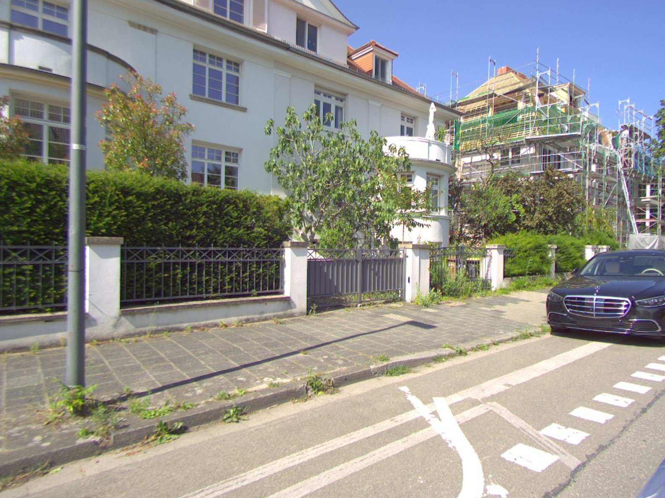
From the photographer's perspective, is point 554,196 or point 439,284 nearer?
point 439,284

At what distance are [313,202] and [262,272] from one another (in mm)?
6265

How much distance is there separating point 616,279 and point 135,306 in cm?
783

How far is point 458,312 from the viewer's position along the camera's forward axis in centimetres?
883

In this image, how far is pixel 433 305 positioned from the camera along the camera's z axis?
9564 mm

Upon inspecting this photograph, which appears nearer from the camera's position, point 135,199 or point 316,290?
point 135,199

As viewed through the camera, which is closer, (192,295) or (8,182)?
(8,182)

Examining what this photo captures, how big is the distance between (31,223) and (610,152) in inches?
1281

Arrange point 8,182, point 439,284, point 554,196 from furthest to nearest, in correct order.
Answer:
point 554,196, point 439,284, point 8,182

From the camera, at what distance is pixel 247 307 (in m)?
7.32

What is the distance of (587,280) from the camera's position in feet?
24.2

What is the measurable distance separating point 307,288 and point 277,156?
7304mm

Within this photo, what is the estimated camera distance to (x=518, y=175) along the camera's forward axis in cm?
2420

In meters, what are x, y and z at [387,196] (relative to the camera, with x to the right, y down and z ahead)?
(1.51, -1.38, 11.29)

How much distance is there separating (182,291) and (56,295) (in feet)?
5.53

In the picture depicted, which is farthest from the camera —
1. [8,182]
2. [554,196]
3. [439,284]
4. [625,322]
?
[554,196]

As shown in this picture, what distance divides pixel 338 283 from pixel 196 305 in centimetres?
308

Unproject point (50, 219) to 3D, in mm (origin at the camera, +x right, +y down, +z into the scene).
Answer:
(-3788, -390, 5780)

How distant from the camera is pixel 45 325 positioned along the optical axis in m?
5.58

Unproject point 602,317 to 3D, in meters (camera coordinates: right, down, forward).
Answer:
(4.38, 1.08, 6.60)

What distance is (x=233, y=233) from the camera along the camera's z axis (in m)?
7.40

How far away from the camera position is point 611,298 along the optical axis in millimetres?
6553

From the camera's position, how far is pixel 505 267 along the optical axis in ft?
41.4
